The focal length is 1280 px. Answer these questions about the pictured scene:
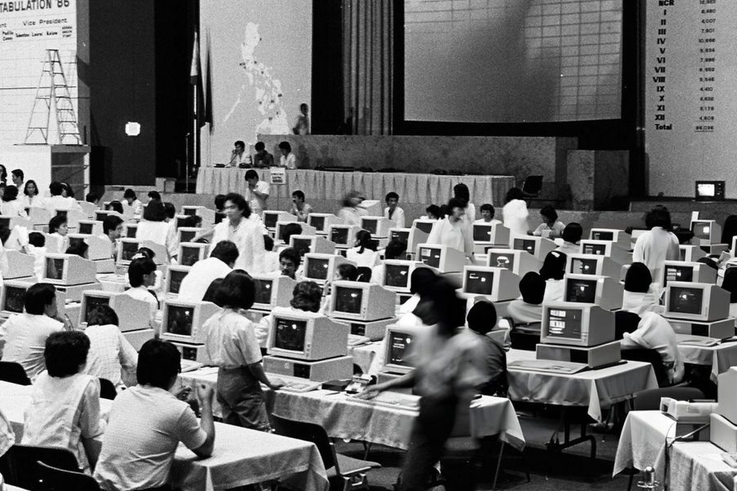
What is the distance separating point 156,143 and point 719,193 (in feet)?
33.8

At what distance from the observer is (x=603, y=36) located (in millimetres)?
20145

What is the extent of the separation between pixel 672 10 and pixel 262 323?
13.4 m

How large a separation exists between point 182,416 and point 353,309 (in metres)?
3.76

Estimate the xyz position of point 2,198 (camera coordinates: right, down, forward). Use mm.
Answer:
(-5084, -651, 17647)

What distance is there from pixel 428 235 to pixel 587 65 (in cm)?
738

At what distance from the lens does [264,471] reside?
586 centimetres

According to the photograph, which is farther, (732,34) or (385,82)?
(385,82)

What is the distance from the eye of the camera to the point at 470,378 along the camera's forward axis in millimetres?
5370

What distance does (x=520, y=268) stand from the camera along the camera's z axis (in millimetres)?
11629

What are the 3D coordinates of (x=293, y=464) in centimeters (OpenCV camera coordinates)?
(-35, 102, 598)

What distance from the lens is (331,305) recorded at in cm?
932

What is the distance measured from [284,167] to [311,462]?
14663mm

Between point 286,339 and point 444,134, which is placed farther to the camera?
point 444,134

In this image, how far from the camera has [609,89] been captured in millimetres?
20114

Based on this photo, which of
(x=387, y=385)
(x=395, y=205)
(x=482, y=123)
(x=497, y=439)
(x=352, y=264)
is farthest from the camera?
(x=482, y=123)

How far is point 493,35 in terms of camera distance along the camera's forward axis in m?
21.3

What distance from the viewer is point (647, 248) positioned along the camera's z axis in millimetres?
11928

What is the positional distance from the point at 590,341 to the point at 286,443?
2.78m

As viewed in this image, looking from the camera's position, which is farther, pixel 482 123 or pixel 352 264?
pixel 482 123

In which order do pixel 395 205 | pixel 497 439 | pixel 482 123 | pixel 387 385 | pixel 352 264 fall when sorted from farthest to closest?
pixel 482 123, pixel 395 205, pixel 352 264, pixel 497 439, pixel 387 385

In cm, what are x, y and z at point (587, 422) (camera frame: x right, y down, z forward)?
(150, 122, 889)

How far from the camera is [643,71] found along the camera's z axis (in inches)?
801
